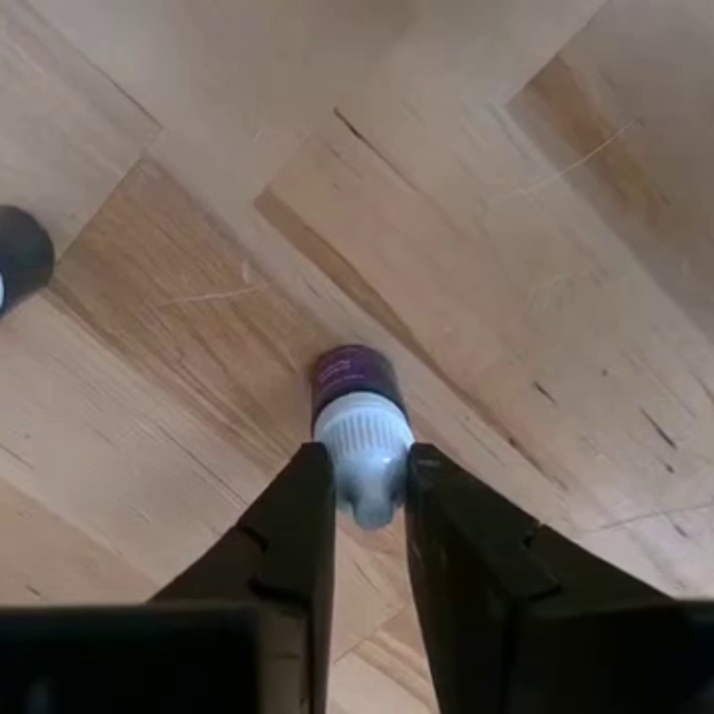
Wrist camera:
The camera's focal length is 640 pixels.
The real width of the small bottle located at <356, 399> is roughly 1.5 centimeters.
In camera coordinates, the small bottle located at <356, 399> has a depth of 11.3 centimeters.
